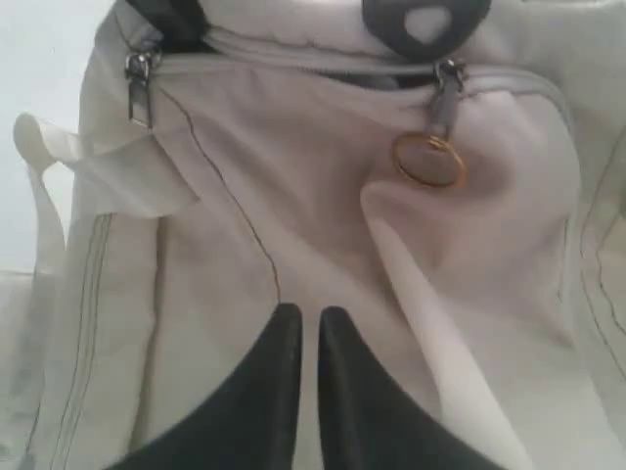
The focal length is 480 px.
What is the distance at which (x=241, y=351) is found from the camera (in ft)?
0.751

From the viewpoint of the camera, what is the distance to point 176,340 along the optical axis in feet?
0.764

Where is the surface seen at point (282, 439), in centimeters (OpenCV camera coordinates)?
(-0.4, 3.1, 6.7)

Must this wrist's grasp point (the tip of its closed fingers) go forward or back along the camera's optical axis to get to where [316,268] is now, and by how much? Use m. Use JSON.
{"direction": "forward", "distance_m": 0.111}

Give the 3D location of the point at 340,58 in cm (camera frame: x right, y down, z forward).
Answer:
(1.1, -6.0, 18.2)

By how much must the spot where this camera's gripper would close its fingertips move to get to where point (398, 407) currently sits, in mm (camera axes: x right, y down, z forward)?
(14, -2, -44)

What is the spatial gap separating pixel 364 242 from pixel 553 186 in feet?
0.284

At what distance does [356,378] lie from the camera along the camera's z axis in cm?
8.4

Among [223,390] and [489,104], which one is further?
[489,104]

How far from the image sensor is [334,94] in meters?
0.190

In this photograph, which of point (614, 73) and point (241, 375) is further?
point (614, 73)

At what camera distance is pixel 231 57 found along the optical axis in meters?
0.189

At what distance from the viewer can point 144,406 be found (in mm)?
223

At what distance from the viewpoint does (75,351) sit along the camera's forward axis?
8.92 inches

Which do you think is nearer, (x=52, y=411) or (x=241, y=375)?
(x=241, y=375)

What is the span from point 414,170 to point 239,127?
0.257 feet

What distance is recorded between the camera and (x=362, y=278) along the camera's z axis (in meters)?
0.230

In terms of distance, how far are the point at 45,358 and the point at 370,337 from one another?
15.1 cm

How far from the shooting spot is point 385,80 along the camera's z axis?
0.618ft

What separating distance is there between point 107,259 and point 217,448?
0.197m

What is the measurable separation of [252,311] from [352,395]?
0.529 feet

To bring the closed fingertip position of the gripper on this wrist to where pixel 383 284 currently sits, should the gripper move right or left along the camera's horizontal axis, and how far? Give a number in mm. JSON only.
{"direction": "right", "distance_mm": 35}

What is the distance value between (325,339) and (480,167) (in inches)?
5.05

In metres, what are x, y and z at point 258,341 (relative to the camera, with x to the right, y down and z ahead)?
(-0.011, 0.025, 0.097)

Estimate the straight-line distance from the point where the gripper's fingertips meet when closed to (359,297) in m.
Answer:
0.111
